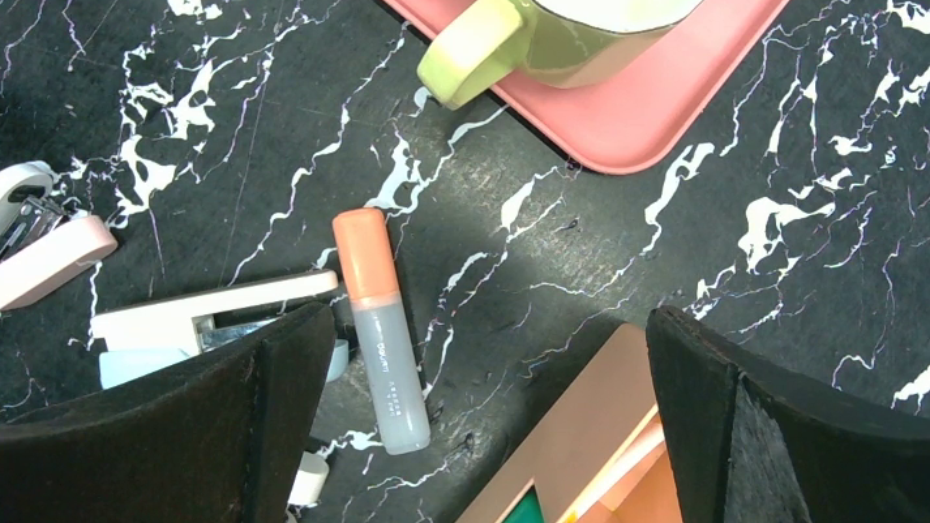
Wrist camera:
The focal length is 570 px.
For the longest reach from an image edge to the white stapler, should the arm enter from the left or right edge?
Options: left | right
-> right
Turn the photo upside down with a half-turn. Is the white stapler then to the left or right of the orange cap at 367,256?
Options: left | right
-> right
